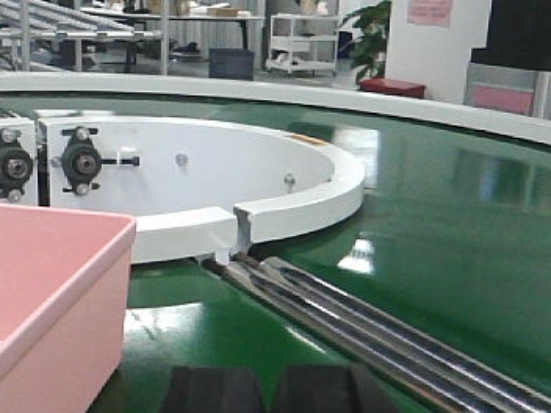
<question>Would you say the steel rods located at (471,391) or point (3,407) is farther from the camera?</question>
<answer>steel rods located at (471,391)</answer>
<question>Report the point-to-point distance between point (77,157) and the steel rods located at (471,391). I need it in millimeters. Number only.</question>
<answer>767</answer>
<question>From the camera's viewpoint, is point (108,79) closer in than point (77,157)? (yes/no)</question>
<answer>no</answer>
